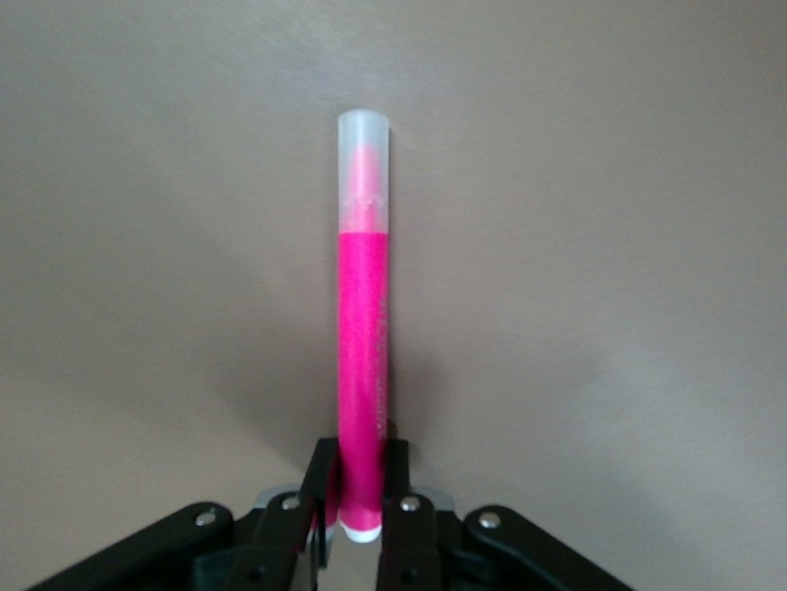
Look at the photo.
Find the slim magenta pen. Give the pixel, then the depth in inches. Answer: (363, 320), 5.5 inches
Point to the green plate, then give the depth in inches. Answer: This photo doesn't show any green plate.
